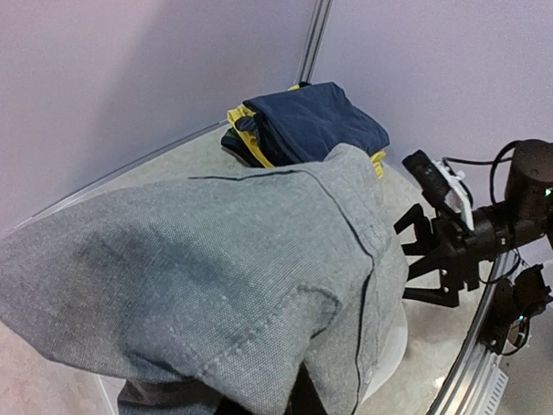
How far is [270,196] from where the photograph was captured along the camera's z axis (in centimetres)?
11.0

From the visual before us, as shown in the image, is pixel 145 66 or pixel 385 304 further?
pixel 145 66

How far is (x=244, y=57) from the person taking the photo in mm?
647

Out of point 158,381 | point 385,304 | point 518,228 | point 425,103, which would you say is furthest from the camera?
point 425,103

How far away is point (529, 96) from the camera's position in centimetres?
47.1

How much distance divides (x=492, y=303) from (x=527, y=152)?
1.503 ft

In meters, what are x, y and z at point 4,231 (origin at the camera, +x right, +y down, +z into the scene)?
(-0.514, 0.051, 0.431)

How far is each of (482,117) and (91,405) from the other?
892 mm

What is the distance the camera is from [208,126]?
28.23 inches

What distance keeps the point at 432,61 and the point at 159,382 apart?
2.468 feet

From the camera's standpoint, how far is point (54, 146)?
0.434 m

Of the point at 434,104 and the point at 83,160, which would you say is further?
the point at 434,104

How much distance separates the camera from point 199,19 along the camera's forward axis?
490 mm

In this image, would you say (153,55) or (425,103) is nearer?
(153,55)

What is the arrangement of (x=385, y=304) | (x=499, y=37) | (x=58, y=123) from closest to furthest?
1. (x=385, y=304)
2. (x=58, y=123)
3. (x=499, y=37)

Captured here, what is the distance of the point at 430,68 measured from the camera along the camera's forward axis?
0.607 m

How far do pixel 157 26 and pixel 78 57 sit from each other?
0.477ft

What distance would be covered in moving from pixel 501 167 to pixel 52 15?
2.938 ft

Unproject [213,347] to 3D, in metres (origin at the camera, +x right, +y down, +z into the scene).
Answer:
(-0.015, 0.034, 0.069)

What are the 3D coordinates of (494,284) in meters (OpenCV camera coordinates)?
(0.493, 0.178, 0.574)

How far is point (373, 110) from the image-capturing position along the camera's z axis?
2.545 ft

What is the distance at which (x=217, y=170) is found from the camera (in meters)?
0.624

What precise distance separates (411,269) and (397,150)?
58.4cm
